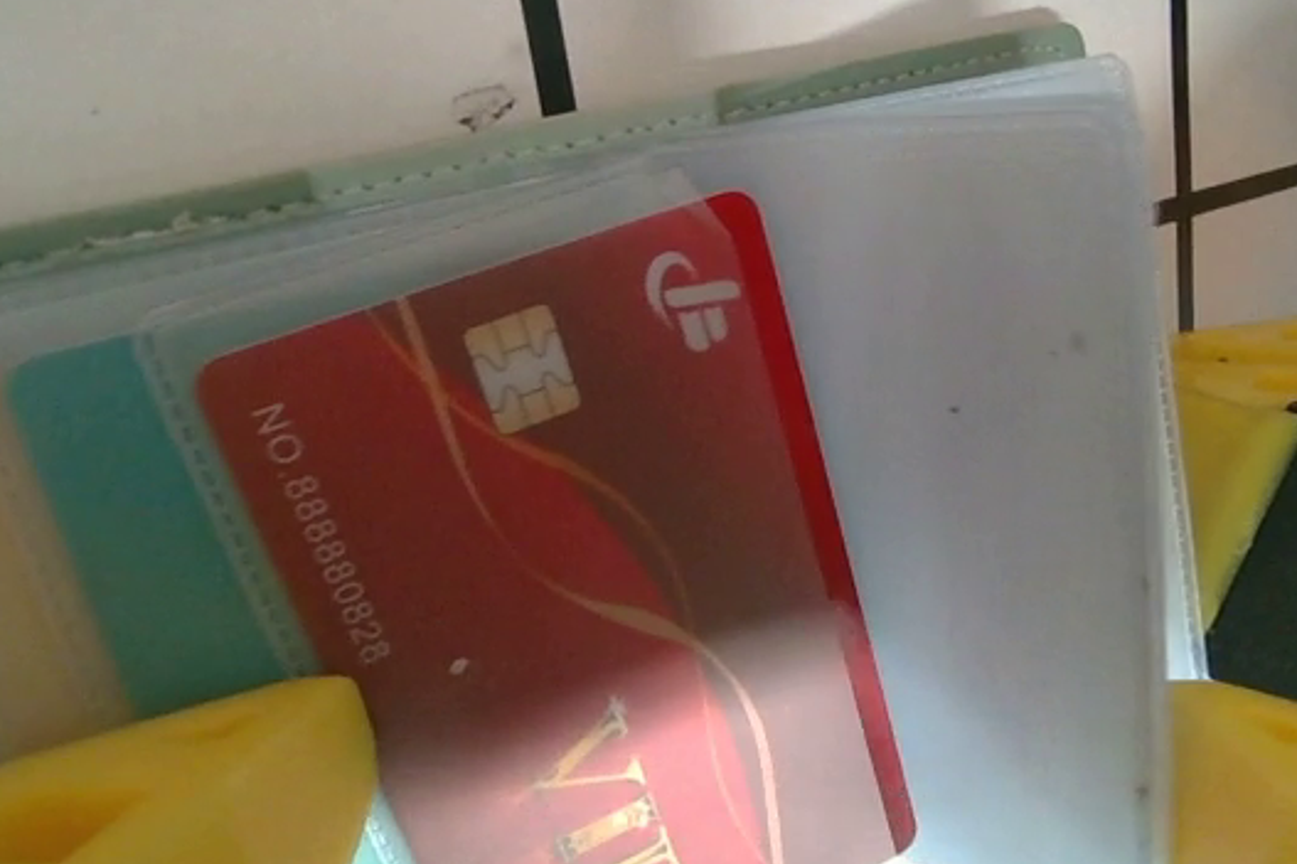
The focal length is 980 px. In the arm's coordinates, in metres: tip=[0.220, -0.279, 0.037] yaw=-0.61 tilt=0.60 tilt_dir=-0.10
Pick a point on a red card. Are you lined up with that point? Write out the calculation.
Red card: pixel (574, 611)
Spot straight below the gripper: (703, 678)
Error right in the picture ≈ -0.014 m
Error up in the picture ≈ 0.011 m
Picture right, in the arm's axes = (cos(yaw), sin(yaw)) = (cos(-0.61), sin(-0.61)) = (0.820, -0.573)
Picture up, in the arm's axes = (-sin(yaw), cos(yaw)) = (0.573, 0.820)
Move = error right × picture right + error up × picture up = -0.014 × (0.820, -0.573) + 0.011 × (0.573, 0.820) = (-0.005, 0.017) m
Target = tip + move = (0.220, -0.279) + (-0.005, 0.017) = (0.215, -0.262) m
Distance to move = √((-0.005)² + 0.017²) = 0.018 m
Lined up (within 0.02 m)? 0.018 < 0.02, so yes
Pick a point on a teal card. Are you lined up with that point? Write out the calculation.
Teal card: pixel (94, 513)
Spot straight below the gripper: (703, 678)
Error right in the picture ≈ -0.053 m
Error up in the picture ≈ 0.024 m
Picture right, in the arm's axes = (cos(yaw), sin(yaw)) = (cos(-0.61), sin(-0.61)) = (0.820, -0.573)
Picture up, in the arm's axes = (-sin(yaw), cos(yaw)) = (0.573, 0.820)
Move = error right × picture right + error up × picture up = -0.053 × (0.820, -0.573) + 0.024 × (0.573, 0.820) = (-0.030, 0.050) m
Target = tip + move = (0.220, -0.279) + (-0.030, 0.050) = (0.190, -0.229) m
Distance to move = √((-0.030)² + 0.050²) = 0.058 m
Lined up (within 0.02 m)? 0.058 ≥ 0.02, so no
